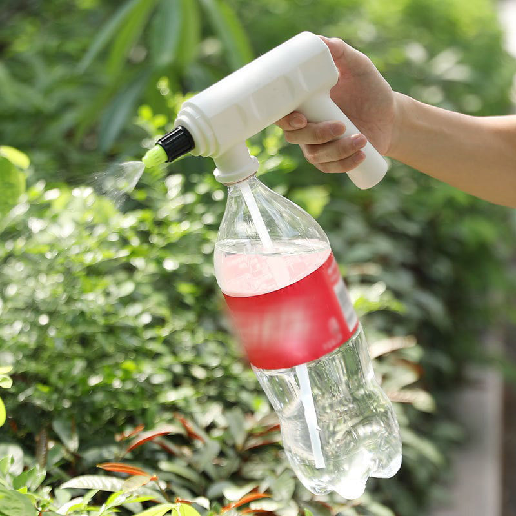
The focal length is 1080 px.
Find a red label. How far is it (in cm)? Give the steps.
Pixel: (295, 319)
Endpoints: (240, 340), (349, 298)
Size in the image = sqrt((349 - 240)^2 + (340 - 298)^2) = 117 px
Real size: about 10.9 cm
Depth = focal length * real size / size in the image = 1080 * 10.9 / 117 = 100.6 cm
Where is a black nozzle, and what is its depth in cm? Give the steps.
Pixel: (177, 143)
Endpoints: (164, 149), (191, 136)
Size in the image = sqrt((191 - 164)^2 + (149 - 136)^2) = 30 px
Real size: about 2.6 cm
Depth = focal length * real size / size in the image = 1080 * 2.6 / 30 = 93.6 cm
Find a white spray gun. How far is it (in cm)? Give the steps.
Pixel: (260, 109)
Endpoints: (144, 157), (335, 82)
Size in the image = sqrt((335 - 144)^2 + (157 - 82)^2) = 205 px
Real size: about 18.7 cm
Depth = focal length * real size / size in the image = 1080 * 18.7 / 205 = 98.5 cm
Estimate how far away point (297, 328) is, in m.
1.007
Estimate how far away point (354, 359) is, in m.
1.164
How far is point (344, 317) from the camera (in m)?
1.032
